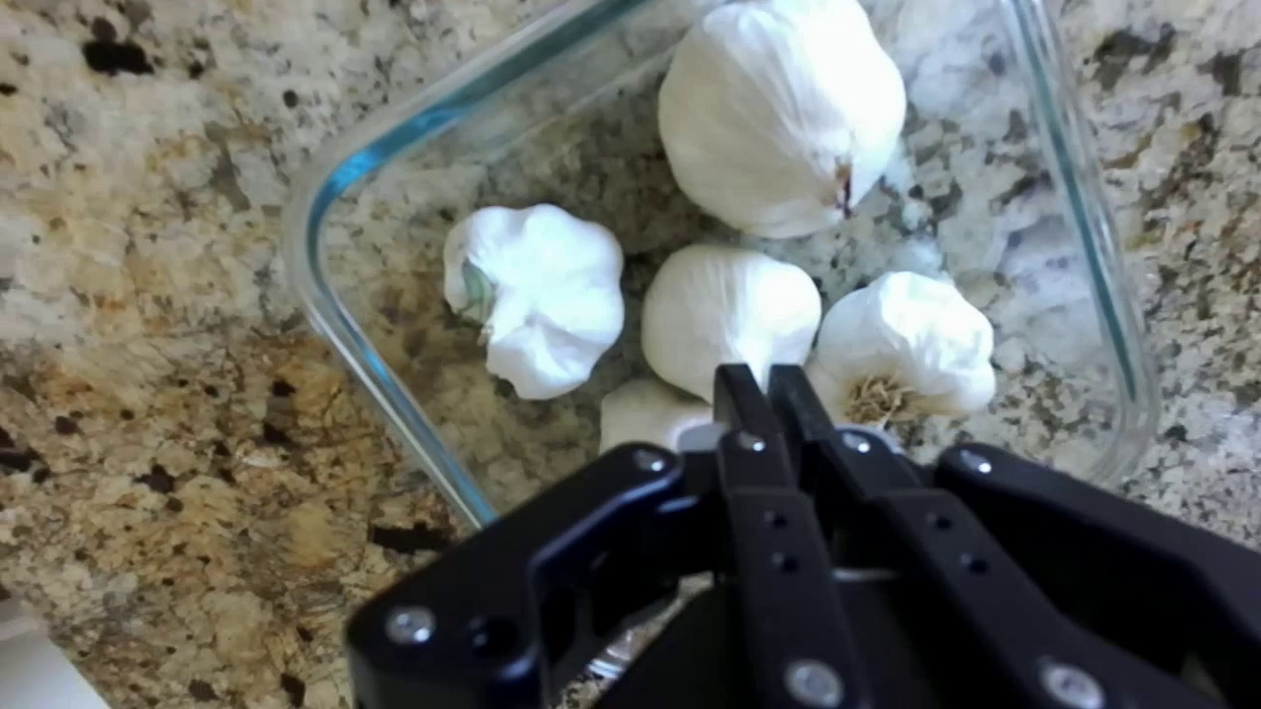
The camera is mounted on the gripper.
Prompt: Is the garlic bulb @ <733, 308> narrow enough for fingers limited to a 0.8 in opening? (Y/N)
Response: N

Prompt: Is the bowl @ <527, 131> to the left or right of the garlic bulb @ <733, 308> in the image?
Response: left

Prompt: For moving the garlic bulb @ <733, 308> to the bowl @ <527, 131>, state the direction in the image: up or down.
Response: up

